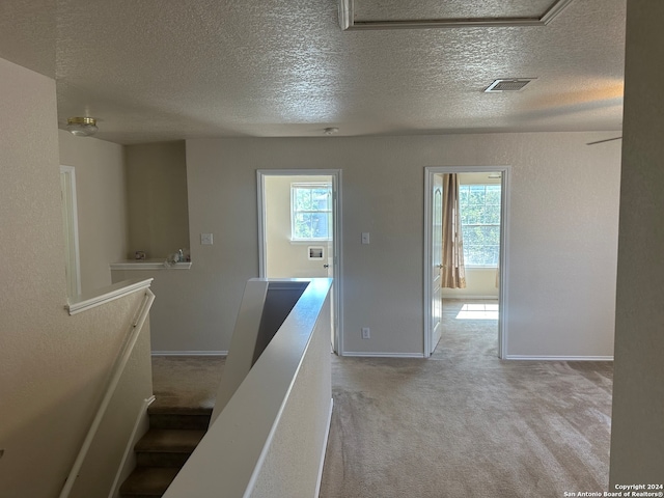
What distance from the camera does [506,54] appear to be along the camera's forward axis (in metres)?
1.96

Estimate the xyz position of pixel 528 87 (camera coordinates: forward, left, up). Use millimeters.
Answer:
(2529, -1157, 950)

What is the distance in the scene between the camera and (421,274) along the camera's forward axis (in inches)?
172

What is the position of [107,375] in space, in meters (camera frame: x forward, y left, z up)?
(2.78, 1.45, -0.81)

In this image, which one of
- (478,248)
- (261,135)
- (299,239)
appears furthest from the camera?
(478,248)

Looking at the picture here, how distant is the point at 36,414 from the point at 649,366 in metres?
2.56

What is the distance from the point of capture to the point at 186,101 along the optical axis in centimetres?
275

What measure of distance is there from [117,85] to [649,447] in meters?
2.70

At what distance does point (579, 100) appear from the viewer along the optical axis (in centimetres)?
283

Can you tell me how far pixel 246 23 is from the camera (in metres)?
1.60

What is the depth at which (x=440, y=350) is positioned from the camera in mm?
4656

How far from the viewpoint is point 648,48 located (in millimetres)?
892

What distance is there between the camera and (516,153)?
4199 mm

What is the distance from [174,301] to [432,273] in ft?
8.85

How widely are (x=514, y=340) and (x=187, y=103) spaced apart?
3716 mm

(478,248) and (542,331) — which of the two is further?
(478,248)

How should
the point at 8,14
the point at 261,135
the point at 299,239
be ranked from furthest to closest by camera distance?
the point at 299,239, the point at 261,135, the point at 8,14

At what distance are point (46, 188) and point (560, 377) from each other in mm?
4216

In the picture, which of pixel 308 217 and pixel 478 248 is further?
pixel 478 248

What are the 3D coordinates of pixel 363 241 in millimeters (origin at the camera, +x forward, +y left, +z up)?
(4375, -322, 79)

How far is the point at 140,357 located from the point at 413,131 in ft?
9.83

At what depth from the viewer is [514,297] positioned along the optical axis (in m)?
4.32

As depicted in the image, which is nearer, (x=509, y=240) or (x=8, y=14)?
(x=8, y=14)
